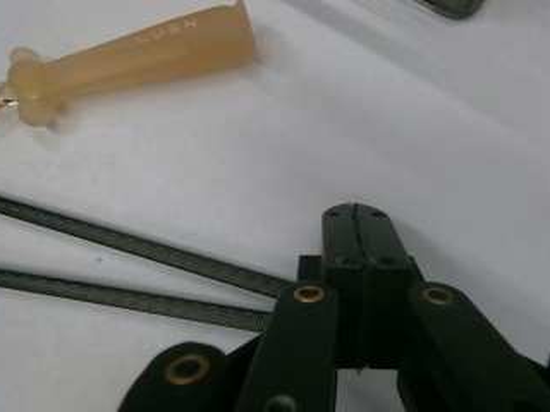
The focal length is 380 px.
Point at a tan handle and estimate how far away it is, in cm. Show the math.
Pixel: (138, 55)
Edges: (12, 91), (251, 31)
Size in pixels = √((251 - 12)² + (91 - 31)²) = 246 px
True size ≈ 7.8 cm
Depth = focal length · true size / size in pixels = 380 · 7.8 / 246 = 12.0 cm
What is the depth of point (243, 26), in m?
0.121
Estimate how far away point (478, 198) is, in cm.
11.6
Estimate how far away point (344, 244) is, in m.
0.080
